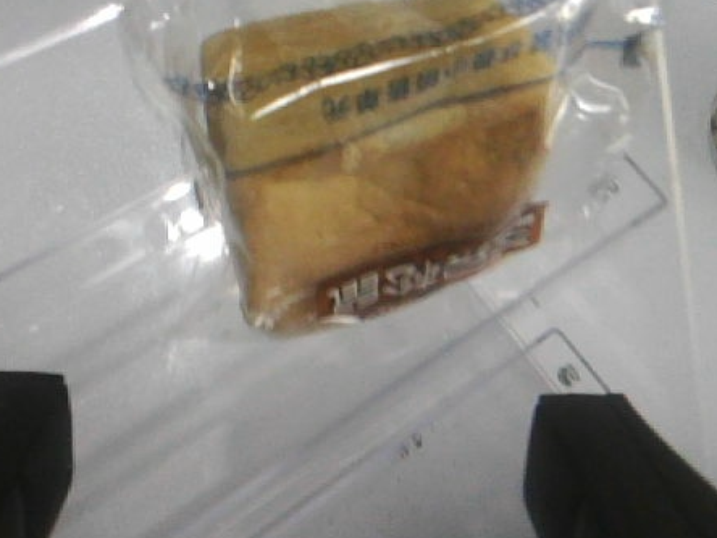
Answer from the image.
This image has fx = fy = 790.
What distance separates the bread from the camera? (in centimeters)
roughly 16.1 centimeters
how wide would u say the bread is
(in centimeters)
roughly 7.4 centimeters
